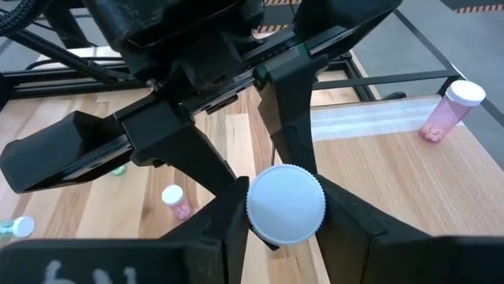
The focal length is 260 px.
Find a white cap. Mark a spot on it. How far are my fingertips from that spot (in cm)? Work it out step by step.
Where the fingertips would meet: at (280, 186), depth ≈ 10.9 cm
White cap: at (286, 198), depth ≈ 8.4 cm
Ahead = object depth − fingertip depth = 8.4 − 10.9 = -2.5 cm
Right of the fingertips ≈ 0.0 cm
Down from the fingertips ≈ 0.0 cm
Distance = √(ahead² + right² + down²) = √((-2.5)² + 0.0² + 0.0²) = 2.5 cm
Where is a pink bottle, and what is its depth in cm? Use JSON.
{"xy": [465, 95], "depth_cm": 21.4}
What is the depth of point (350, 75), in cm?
55.5
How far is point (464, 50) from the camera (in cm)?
207.4
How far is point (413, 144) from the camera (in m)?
0.256
